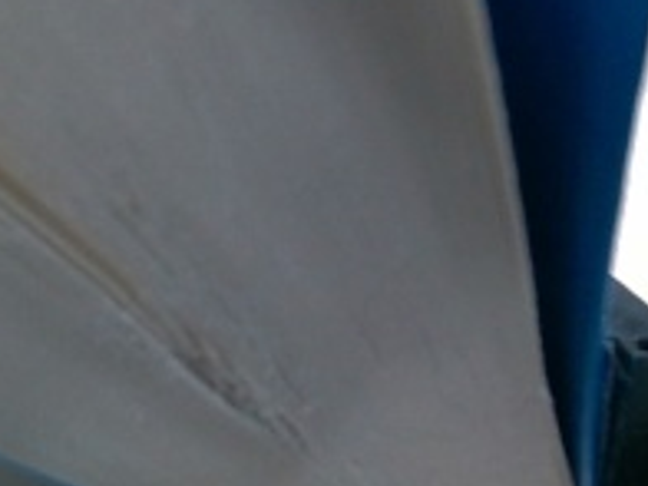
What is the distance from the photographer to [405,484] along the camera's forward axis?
7.2 centimetres

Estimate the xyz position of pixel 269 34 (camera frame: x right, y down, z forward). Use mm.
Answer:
(-3, -12, 43)

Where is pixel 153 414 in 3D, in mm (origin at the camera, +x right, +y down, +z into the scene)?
(-15, 15, 61)

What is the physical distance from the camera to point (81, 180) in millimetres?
46

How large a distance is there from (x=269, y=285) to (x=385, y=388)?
0.051ft

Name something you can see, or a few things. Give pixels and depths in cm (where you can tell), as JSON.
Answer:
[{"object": "blue cover", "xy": [563, 100]}, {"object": "pale page block", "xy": [67, 183], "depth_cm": 4.6}]

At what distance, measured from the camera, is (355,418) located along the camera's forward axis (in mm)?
65

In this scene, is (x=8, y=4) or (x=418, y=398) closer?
(x=8, y=4)

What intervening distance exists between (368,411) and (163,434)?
0.018 metres

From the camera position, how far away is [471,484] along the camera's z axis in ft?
0.237

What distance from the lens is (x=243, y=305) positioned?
5.5 centimetres

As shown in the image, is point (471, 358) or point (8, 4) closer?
point (8, 4)

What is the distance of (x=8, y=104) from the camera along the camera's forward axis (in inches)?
1.68

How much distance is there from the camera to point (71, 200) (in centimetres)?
4.7

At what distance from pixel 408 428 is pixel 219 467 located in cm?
1.8

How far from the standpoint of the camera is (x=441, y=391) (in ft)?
0.207

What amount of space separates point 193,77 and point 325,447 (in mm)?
38
